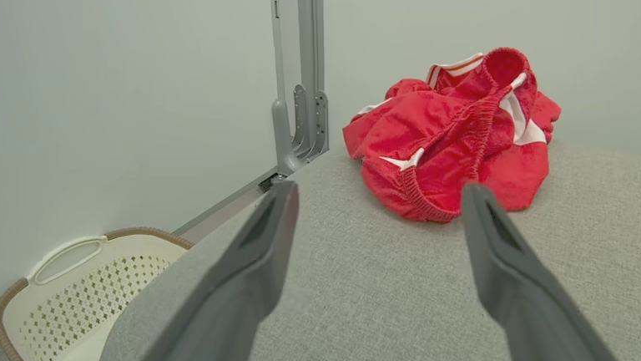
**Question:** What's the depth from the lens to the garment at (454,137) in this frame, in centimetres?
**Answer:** about 35.4 centimetres

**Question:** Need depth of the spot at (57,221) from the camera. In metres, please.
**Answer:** about 0.623 metres

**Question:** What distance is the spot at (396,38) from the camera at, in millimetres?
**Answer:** about 881 millimetres

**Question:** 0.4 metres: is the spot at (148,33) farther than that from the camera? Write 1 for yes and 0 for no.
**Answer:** 1

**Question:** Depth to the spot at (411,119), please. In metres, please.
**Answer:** about 0.383 metres

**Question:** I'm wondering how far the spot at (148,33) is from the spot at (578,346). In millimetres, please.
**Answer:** about 721 millimetres

